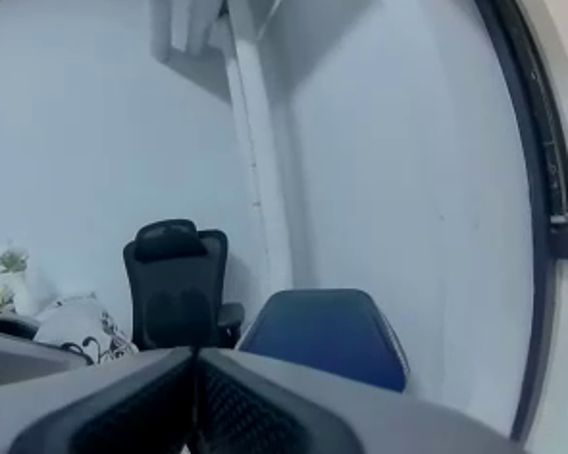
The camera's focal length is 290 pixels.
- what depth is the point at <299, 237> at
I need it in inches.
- It's about 55.5 in away.
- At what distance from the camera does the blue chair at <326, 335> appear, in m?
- That's 0.775 m.
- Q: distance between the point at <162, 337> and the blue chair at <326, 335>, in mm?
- ~812 mm
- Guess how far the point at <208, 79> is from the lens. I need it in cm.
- I'd say 149.2 cm.
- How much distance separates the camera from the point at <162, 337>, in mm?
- It's 1205 mm away.
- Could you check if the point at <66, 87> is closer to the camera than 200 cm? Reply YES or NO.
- YES.
